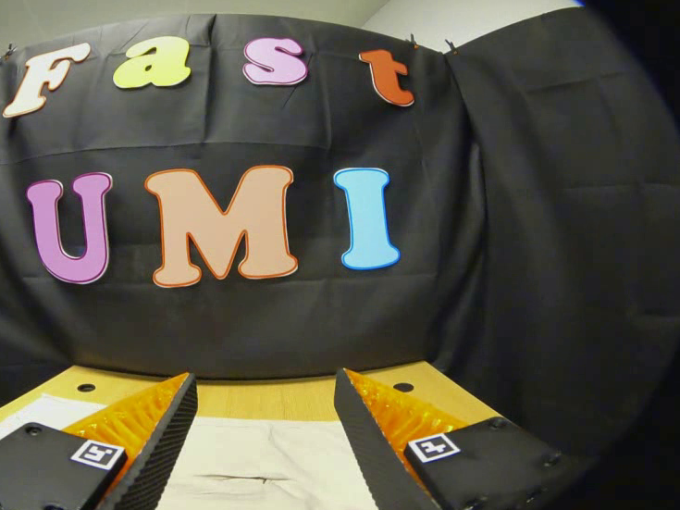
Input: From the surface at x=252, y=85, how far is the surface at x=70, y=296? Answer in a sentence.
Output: The direct distance between the surface at x=252, y=85 and the surface at x=70, y=296 works out to 88.3 centimetres.
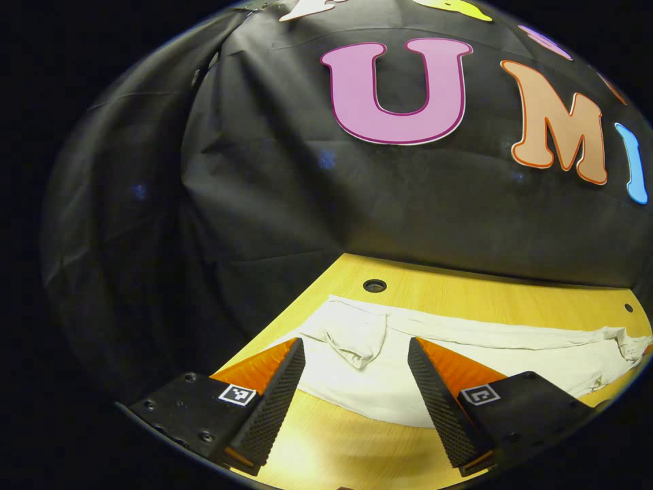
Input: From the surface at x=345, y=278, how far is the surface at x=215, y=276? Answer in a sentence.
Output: The direct distance between the surface at x=345, y=278 and the surface at x=215, y=276 works out to 41.6 centimetres.
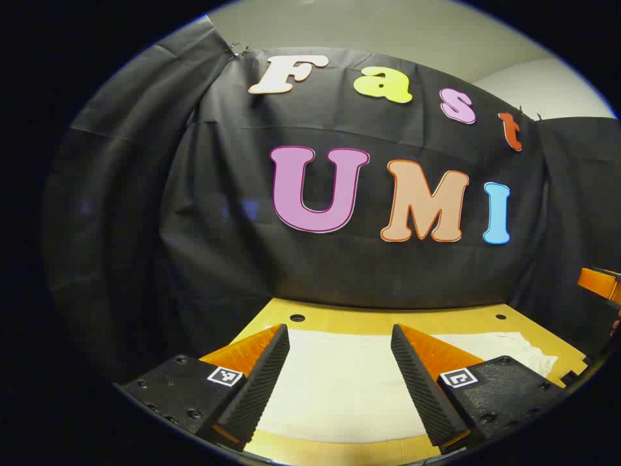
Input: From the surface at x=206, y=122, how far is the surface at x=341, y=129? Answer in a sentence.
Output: The direct distance between the surface at x=206, y=122 and the surface at x=341, y=129 works out to 52.9 centimetres.
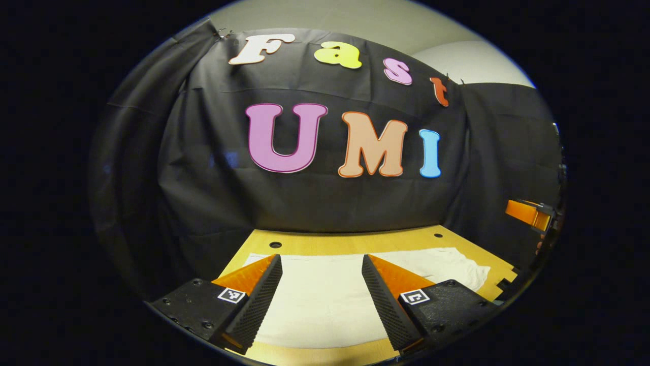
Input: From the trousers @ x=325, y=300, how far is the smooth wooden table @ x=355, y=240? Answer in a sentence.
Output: The direct distance between the trousers @ x=325, y=300 and the smooth wooden table @ x=355, y=240 works out to 40.3 centimetres.
